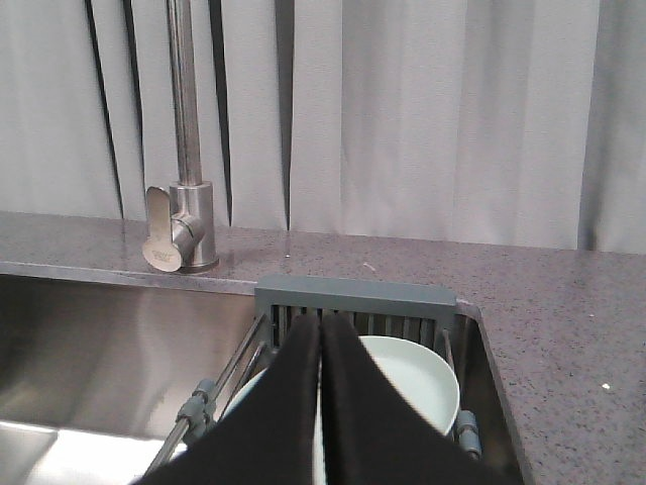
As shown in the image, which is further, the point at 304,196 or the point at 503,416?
the point at 304,196

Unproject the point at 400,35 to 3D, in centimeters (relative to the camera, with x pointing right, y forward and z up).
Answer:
(8.7, 58.7, 22.6)

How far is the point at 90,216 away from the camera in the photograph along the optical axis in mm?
753

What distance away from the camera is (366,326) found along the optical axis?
1.550ft

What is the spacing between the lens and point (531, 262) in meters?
0.582

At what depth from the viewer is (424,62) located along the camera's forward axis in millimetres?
585

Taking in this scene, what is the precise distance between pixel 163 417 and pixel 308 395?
0.540m

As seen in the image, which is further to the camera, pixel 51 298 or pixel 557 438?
pixel 51 298

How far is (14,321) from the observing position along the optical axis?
55.1 centimetres

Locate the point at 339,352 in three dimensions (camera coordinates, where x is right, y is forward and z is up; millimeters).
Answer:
(3, 95, -24)

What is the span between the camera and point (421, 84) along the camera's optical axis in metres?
0.592

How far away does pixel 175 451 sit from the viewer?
292 mm

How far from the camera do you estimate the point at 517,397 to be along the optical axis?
0.347 metres

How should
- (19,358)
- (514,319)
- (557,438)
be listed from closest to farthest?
1. (557,438)
2. (514,319)
3. (19,358)

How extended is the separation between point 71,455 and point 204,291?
0.801ft

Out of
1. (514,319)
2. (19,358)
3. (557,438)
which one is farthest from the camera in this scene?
(19,358)

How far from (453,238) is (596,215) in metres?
0.173

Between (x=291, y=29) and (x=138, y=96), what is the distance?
239 mm

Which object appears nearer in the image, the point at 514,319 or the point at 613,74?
the point at 514,319

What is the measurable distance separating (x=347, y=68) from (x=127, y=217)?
1.288 feet

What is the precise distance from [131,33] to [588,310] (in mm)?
630

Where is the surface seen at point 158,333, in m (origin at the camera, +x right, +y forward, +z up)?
(-0.178, 0.528, -0.114)

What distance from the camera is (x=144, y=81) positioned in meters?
0.656
